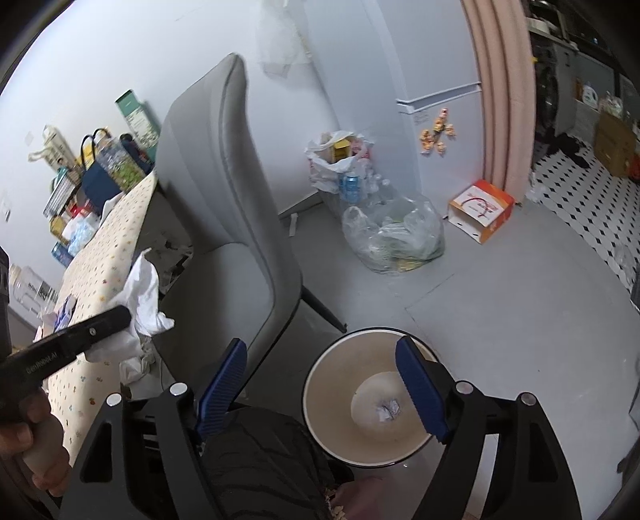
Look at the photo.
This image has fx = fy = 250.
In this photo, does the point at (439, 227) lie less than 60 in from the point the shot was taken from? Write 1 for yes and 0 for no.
1
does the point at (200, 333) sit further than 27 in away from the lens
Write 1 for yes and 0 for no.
0
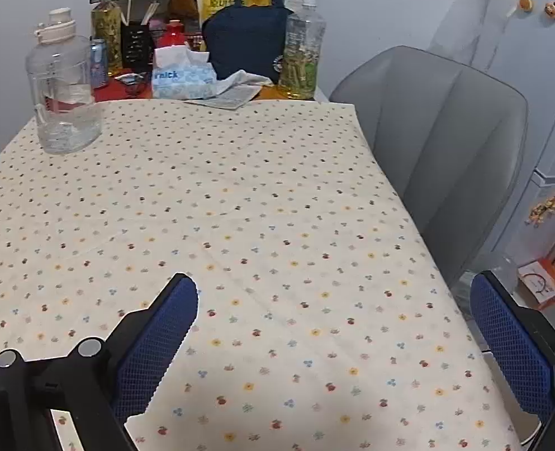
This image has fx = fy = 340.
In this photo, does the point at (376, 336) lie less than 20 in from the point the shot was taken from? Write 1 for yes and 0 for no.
1
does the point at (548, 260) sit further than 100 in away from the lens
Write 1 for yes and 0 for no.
0
